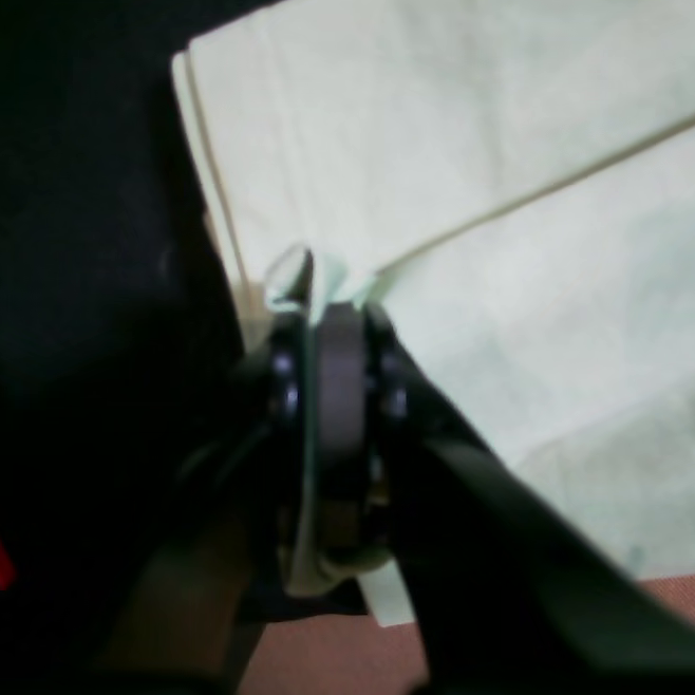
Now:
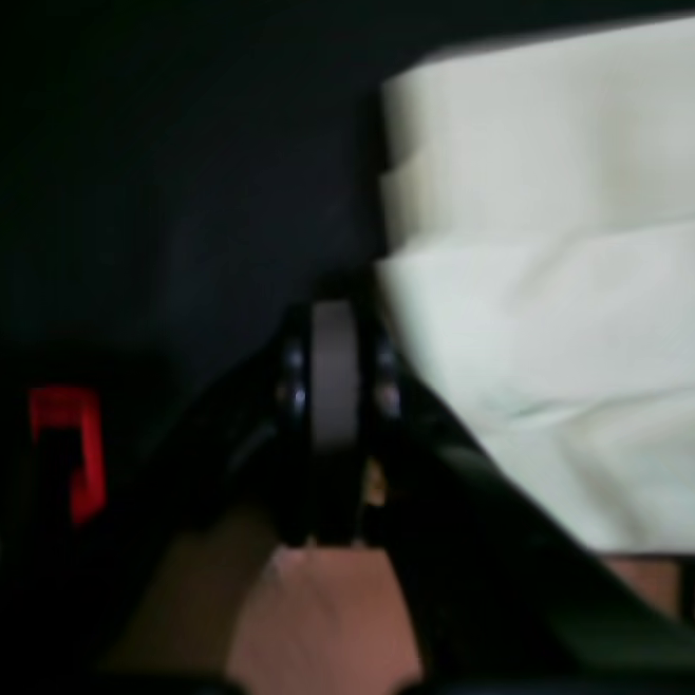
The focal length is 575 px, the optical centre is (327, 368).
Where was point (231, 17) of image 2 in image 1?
out of view
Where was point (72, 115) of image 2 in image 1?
out of view
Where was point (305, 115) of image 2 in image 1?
[96, 196]
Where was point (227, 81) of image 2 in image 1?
[2, 175]
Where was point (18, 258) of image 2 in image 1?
out of view
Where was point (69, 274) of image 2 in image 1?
out of view
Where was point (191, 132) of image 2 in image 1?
out of view
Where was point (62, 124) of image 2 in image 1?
out of view
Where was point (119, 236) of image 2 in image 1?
out of view
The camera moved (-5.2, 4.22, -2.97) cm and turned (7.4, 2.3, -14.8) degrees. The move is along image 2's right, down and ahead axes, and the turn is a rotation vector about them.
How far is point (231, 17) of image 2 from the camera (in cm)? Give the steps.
Match in image 1: out of view, so can't triangulate
Estimated depth ≈ 19.6 cm
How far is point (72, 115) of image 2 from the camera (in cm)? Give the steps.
Match in image 1: out of view, so can't triangulate
Estimated depth ≈ 22.0 cm
